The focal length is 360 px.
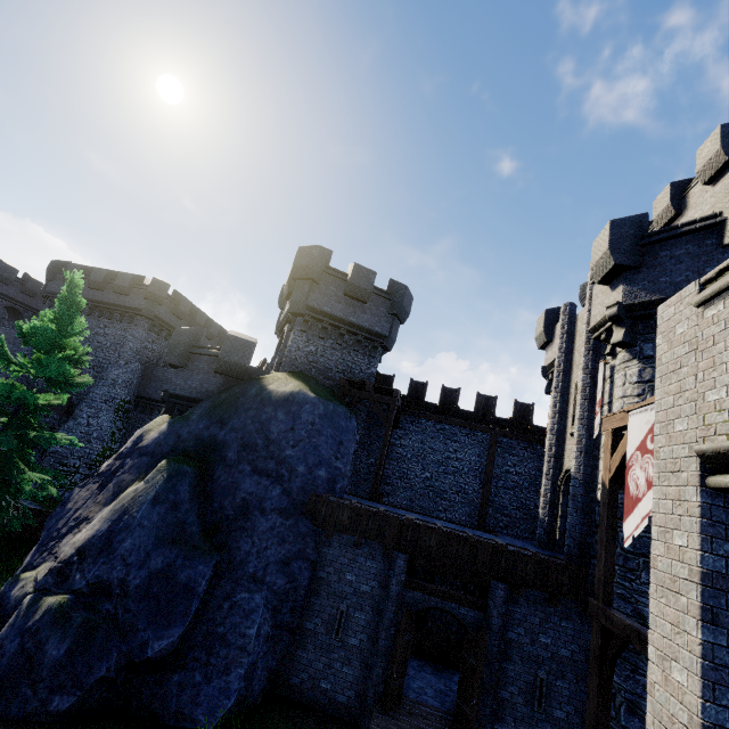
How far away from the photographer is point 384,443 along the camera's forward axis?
16.5m

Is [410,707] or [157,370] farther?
[157,370]

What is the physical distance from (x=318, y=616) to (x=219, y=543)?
3.93 m

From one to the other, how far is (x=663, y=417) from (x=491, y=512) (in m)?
14.5

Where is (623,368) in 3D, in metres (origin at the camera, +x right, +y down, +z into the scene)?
(8.63, 0.13, 12.13)

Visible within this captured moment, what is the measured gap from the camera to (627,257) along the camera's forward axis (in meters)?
12.3

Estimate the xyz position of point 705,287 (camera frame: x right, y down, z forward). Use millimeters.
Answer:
(4950, -1116, 5289)

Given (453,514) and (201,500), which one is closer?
(201,500)

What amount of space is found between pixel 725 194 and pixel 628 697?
14217 mm

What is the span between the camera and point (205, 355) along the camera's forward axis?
17.6m

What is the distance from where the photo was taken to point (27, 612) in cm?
959

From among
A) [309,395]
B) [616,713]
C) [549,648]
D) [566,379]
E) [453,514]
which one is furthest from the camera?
[453,514]

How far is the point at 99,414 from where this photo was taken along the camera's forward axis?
26.7 m

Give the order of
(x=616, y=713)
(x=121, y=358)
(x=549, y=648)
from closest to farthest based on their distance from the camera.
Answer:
(x=616, y=713), (x=549, y=648), (x=121, y=358)

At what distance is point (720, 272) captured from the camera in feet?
16.4

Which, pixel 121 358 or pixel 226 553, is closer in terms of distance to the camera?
pixel 226 553

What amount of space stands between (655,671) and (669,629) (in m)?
0.61

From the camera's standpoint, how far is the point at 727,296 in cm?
473

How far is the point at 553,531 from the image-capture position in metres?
14.7

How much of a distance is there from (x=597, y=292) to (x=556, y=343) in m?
4.14

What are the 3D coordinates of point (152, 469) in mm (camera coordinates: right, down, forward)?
(-7558, 3749, 12969)

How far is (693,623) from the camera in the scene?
13.9 ft

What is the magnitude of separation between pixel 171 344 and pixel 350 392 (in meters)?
9.02
